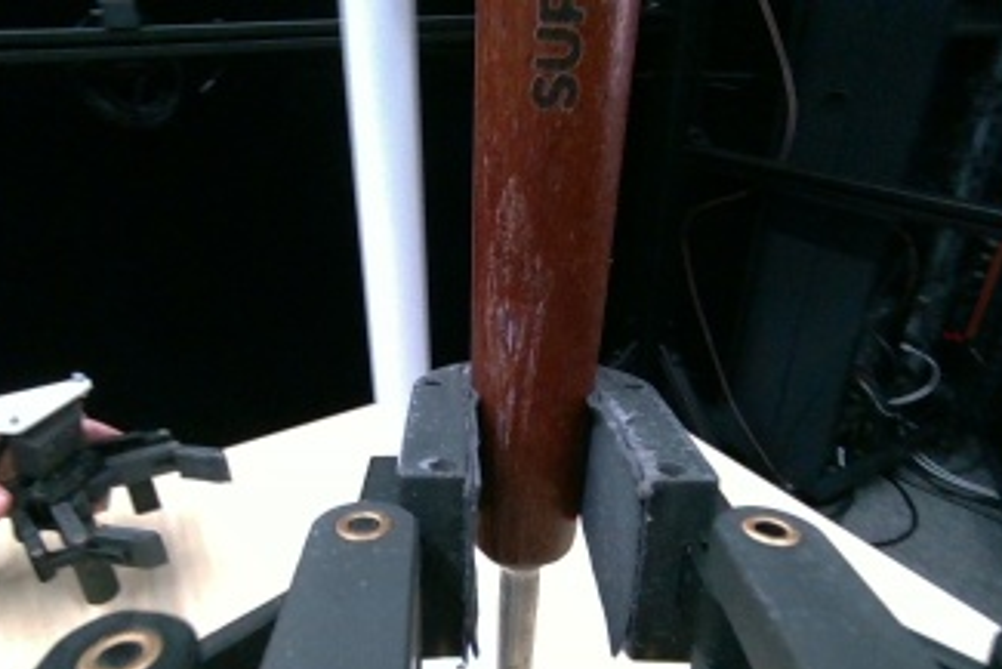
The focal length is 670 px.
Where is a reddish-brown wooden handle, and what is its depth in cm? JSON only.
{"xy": [556, 44], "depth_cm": 7.1}
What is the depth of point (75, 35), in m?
0.76
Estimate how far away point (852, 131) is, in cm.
116.2
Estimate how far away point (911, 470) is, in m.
1.55
